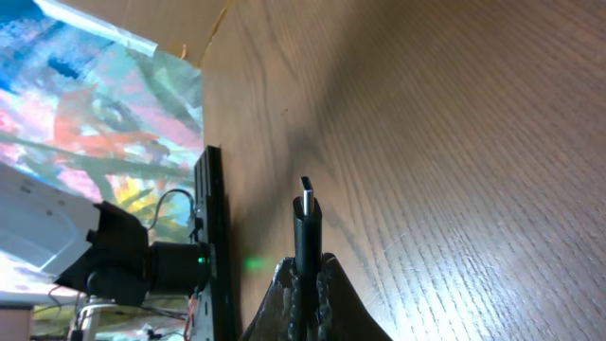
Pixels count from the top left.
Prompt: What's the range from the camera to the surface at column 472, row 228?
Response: The surface at column 472, row 228 sits about 16.9 centimetres away.

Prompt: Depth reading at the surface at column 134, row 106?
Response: Approximately 85.7 centimetres.

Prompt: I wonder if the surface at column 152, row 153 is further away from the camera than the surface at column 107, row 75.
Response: yes

